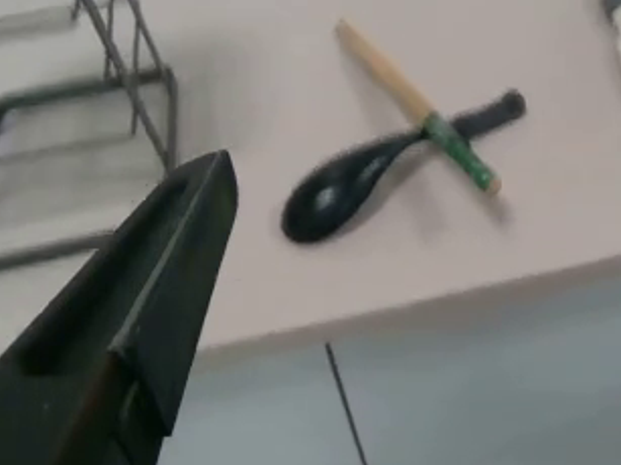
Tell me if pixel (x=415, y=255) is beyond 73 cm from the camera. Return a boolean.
False
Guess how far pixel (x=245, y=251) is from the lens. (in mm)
359 mm
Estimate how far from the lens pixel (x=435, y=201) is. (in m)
0.358 m
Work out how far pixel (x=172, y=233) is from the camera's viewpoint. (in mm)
104 mm
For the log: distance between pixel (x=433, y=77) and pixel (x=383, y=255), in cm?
16.0 cm
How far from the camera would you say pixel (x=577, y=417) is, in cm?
47.4 cm
